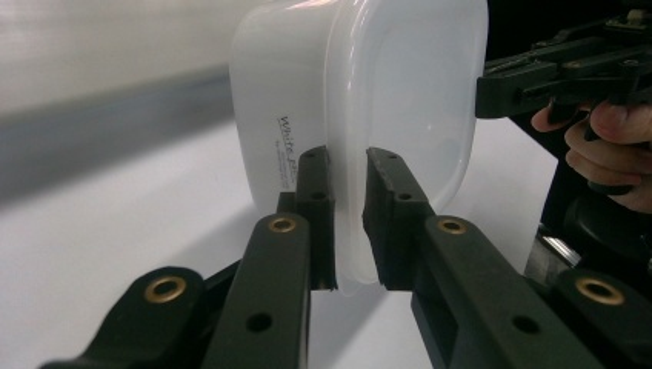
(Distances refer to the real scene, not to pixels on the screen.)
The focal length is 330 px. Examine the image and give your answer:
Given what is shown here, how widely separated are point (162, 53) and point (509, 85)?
0.757 feet

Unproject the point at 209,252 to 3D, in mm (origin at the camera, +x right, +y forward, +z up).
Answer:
(-66, 189, -39)

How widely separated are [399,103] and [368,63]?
0.053 metres

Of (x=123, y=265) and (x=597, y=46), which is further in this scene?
(x=597, y=46)

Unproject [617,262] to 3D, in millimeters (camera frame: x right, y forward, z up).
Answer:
(300, 341, -80)

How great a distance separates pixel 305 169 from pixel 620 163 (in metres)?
0.219

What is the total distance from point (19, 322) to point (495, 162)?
0.432 meters

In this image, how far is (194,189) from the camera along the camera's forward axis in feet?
0.681

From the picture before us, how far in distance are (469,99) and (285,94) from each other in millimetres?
110

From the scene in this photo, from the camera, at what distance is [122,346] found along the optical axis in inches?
1.89

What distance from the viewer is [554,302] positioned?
0.061 meters

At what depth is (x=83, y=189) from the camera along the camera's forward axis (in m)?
0.178

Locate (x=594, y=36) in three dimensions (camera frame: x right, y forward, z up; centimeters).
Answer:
(16.9, 20.9, 9.4)

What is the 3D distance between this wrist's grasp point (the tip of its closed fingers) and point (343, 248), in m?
0.031

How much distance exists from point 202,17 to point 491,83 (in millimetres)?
241

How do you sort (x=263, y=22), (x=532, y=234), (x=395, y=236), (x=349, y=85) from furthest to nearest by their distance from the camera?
1. (x=532, y=234)
2. (x=263, y=22)
3. (x=349, y=85)
4. (x=395, y=236)

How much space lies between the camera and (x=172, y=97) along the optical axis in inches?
9.47

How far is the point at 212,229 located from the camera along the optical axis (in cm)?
19.8

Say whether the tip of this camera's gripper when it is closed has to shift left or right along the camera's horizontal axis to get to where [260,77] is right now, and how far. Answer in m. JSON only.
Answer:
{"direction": "left", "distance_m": 0.038}

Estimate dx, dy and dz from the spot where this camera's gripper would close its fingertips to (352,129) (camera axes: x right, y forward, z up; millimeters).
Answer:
(-1, 4, 21)

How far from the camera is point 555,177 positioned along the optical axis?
0.453 meters

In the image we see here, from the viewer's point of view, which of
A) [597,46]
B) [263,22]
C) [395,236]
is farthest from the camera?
[597,46]

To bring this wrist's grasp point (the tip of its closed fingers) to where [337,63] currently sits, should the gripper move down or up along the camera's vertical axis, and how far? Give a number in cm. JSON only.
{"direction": "up", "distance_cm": 4.1}

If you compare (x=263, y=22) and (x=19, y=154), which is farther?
(x=19, y=154)

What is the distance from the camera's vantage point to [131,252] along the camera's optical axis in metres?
0.171

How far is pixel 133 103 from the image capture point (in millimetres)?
222

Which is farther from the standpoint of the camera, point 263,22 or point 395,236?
point 263,22
